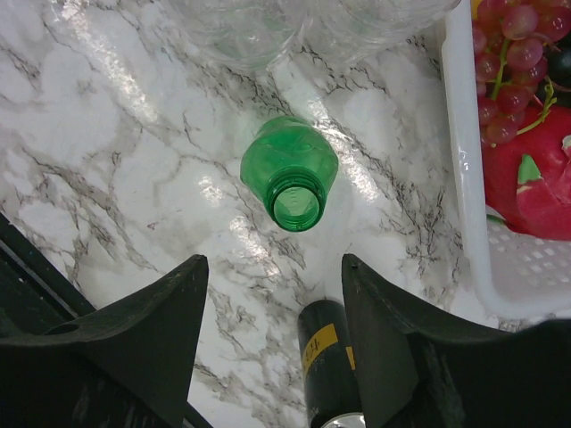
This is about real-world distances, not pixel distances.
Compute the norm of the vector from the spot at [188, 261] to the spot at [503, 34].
Around 22.3 cm
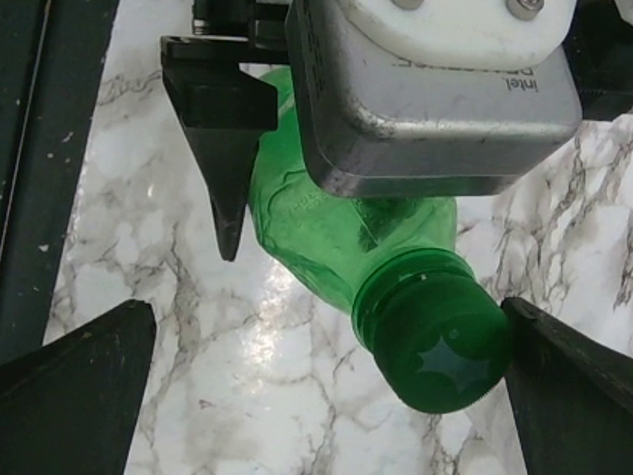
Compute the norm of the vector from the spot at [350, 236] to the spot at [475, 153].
Around 6.6 cm
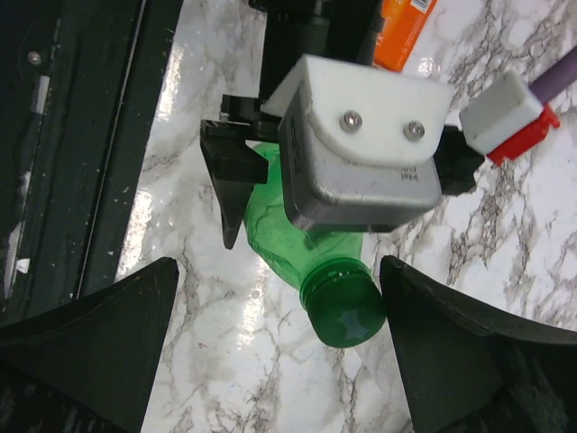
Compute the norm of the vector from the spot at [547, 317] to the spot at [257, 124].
Around 50.4 cm
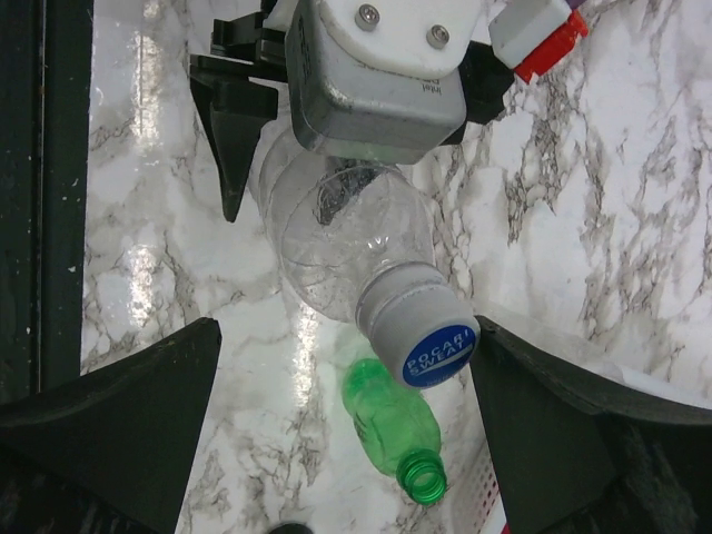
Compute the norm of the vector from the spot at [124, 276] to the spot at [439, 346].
Around 32.4 cm
